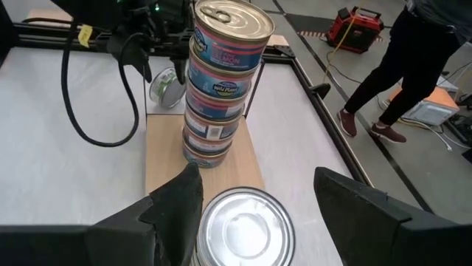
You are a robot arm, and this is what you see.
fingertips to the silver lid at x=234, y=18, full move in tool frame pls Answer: 15mm to the left / 82mm up / 188mm forward
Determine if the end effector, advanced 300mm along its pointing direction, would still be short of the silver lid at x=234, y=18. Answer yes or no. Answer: no
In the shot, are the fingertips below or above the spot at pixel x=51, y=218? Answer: above
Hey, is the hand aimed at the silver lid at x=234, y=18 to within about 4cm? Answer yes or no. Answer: no
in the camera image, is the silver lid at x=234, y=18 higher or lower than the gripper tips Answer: higher
